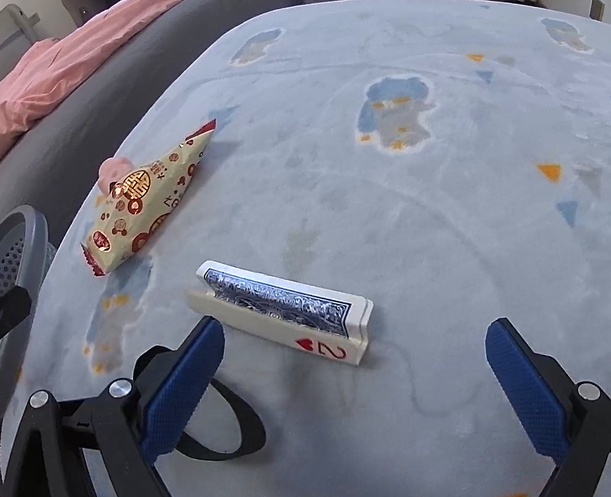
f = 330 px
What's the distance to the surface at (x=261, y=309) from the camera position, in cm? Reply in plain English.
The picture puts the surface at (x=261, y=309) at a depth of 14.4 centimeters.
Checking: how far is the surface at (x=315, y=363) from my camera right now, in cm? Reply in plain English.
Relative to the camera, the surface at (x=315, y=363) sits at a depth of 13.8 centimeters.
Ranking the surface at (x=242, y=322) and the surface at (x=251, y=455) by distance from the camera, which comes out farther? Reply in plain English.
From the camera's viewpoint, the farther of the surface at (x=242, y=322) and the surface at (x=251, y=455) is the surface at (x=242, y=322).
